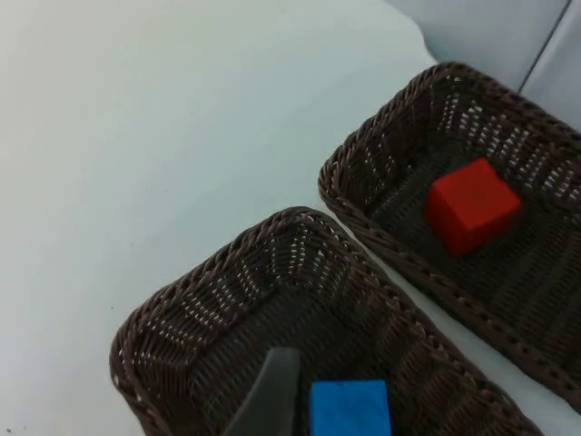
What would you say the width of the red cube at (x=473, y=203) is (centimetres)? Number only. 6.5
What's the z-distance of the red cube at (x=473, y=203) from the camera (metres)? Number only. 0.423
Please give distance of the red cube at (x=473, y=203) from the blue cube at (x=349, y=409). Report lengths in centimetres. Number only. 18.1
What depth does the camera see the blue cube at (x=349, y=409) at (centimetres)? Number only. 35.8
